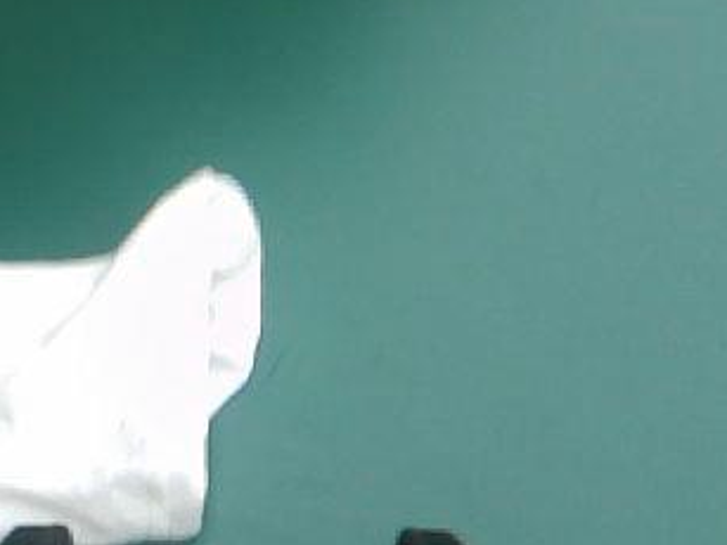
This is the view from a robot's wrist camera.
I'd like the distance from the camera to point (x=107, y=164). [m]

0.442 m

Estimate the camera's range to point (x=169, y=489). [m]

0.378 m

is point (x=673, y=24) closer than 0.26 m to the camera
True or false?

False

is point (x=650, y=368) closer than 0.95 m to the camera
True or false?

True

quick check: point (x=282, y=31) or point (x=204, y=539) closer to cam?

Point (x=204, y=539)

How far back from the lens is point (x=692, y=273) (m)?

0.446 m

